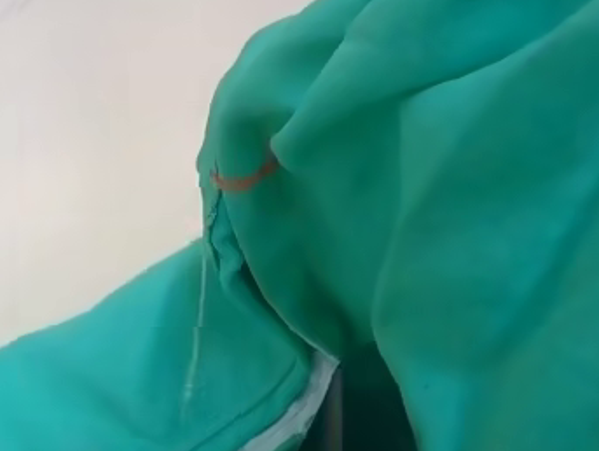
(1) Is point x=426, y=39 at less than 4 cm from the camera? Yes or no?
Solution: no
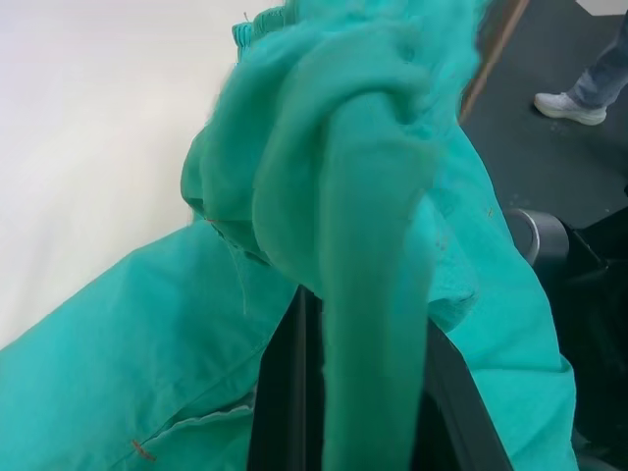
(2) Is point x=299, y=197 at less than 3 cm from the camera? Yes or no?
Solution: no
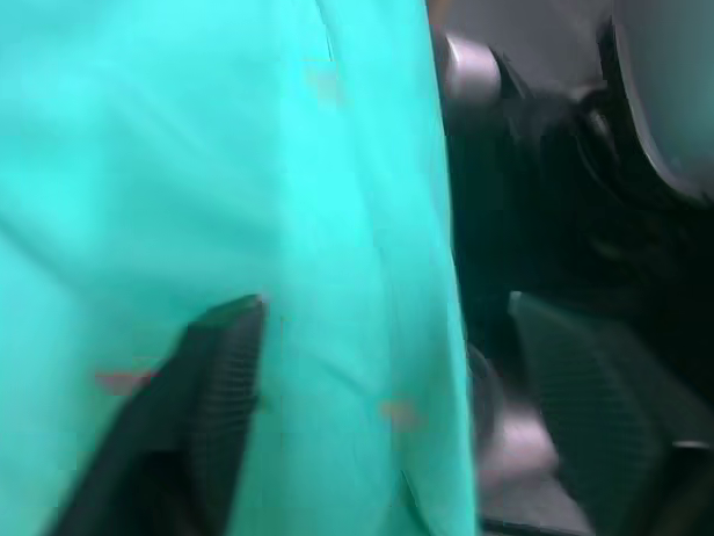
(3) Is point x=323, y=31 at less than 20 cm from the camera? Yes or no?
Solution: yes
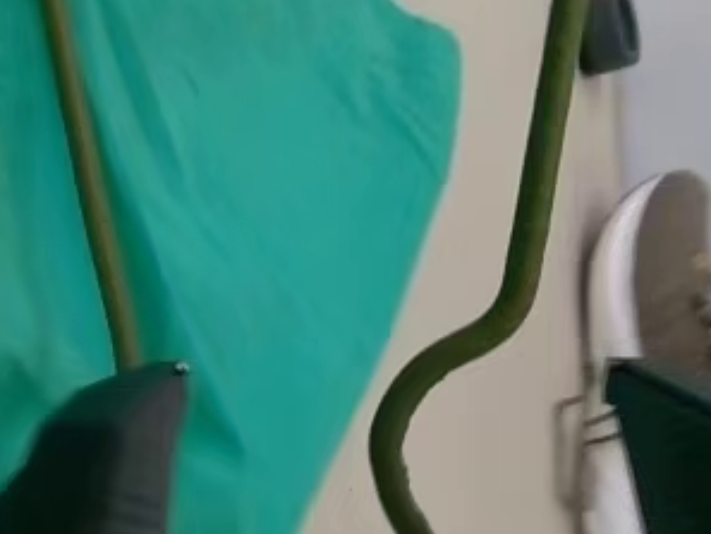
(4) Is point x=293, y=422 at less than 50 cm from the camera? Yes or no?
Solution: yes
